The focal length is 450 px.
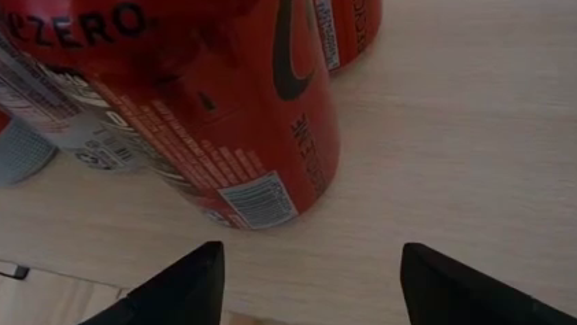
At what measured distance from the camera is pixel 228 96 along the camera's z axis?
93 millimetres

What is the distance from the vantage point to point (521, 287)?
5.70 inches

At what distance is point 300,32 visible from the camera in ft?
0.316

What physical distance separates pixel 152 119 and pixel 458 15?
0.508 ft

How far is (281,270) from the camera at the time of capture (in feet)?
0.532

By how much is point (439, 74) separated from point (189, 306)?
0.493ft

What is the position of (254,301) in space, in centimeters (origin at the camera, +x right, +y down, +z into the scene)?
(-1.3, 5.0, 15.9)

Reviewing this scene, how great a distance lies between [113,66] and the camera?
0.079 m

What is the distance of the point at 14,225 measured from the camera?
19.6 cm

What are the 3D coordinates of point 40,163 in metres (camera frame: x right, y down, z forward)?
(-0.117, 0.001, 0.204)

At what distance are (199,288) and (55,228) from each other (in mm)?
141

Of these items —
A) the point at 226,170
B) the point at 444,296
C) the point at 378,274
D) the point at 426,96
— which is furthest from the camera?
the point at 426,96

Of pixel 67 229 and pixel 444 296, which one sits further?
pixel 67 229

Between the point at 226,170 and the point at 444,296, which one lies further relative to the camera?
the point at 226,170

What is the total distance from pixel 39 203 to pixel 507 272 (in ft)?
0.639

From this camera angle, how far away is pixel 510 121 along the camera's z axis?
171mm

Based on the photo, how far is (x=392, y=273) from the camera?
0.507 feet

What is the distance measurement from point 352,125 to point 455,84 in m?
0.045

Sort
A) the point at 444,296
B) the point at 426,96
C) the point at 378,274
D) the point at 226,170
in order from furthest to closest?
the point at 426,96 > the point at 378,274 > the point at 226,170 > the point at 444,296

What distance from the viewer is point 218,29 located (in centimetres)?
7.9

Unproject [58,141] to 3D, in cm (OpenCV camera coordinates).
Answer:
(-8.2, -0.7, 15.5)

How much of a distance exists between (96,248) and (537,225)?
0.169 meters
